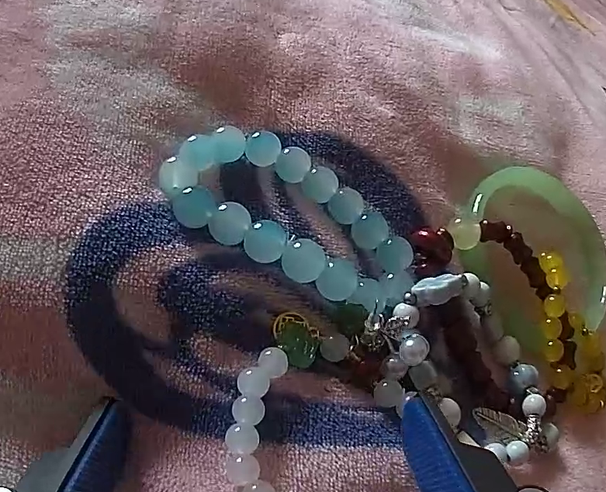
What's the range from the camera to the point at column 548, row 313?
5.7 in
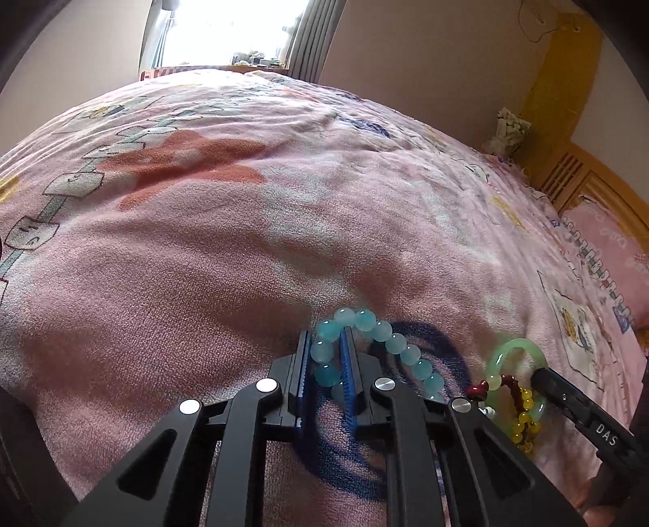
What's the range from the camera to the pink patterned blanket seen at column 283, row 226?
6.0 in
